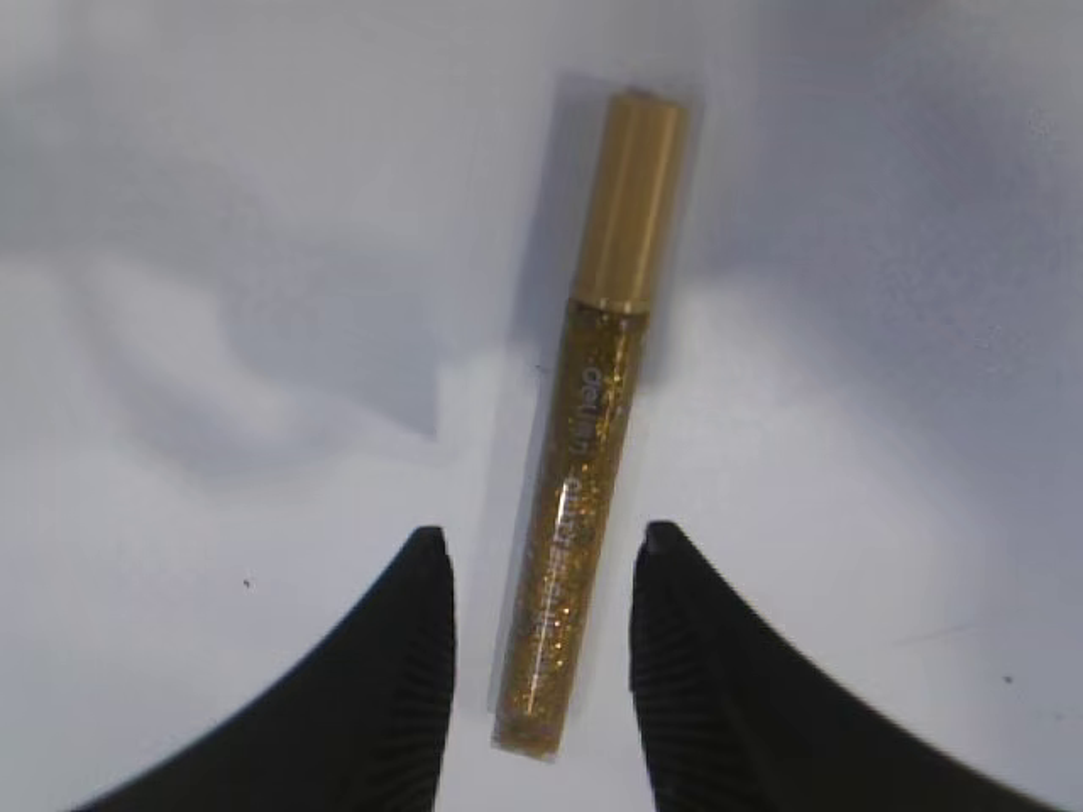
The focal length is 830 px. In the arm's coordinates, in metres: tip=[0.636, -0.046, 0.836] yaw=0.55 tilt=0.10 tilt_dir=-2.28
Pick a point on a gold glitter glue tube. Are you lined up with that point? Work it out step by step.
Gold glitter glue tube: pixel (606, 317)
Going straight down, the gripper lands at: (550, 445)
Offset right in the picture ≈ 0.009 m
Offset up in the picture ≈ 0.025 m
Picture right, in the arm's axes = (cos(yaw), sin(yaw)) = (cos(0.55), sin(0.55)) = (0.853, 0.523)
Picture up, in the arm's axes = (-sin(yaw), cos(yaw)) = (-0.523, 0.853)
Move = offset right × picture right + offset up × picture up = 0.009 × (0.853, 0.523) + 0.025 × (-0.523, 0.853) = (-0.005, 0.026) m
New position = tip + move = (0.636, -0.046) + (-0.005, 0.026) = (0.631, -0.020) m
Distance to move = √((-0.005)² + 0.026²) = 0.026 m
Lined up (within 0.02 m)? 0.026 ≥ 0.02, so no
